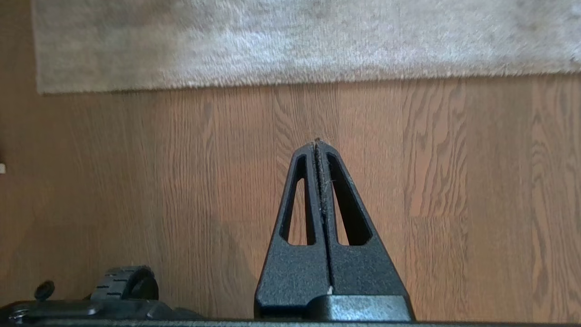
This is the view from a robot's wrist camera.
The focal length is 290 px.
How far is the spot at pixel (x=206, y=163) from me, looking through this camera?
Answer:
The spot at pixel (x=206, y=163) sits about 58.8 cm away.
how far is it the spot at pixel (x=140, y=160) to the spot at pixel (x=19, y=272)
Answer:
Approximately 34.6 cm.
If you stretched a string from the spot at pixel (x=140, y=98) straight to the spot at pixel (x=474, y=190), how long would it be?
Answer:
69.0 cm or so.
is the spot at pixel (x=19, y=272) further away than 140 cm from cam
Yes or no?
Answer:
No
